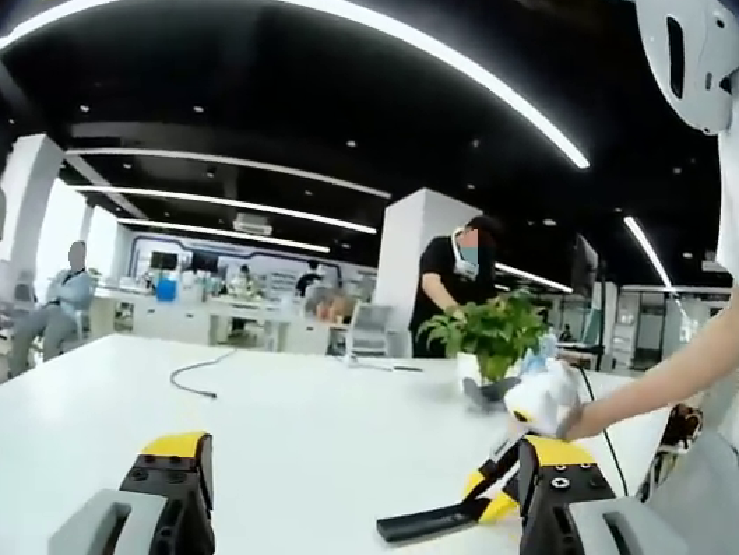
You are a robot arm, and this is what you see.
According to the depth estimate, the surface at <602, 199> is 255cm from the camera.
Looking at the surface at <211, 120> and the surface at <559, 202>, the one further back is the surface at <559, 202>.
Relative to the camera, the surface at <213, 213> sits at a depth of 459cm.
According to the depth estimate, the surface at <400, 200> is 388cm from the camera.
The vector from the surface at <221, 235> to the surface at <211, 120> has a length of 266cm.
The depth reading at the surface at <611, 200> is 249cm.
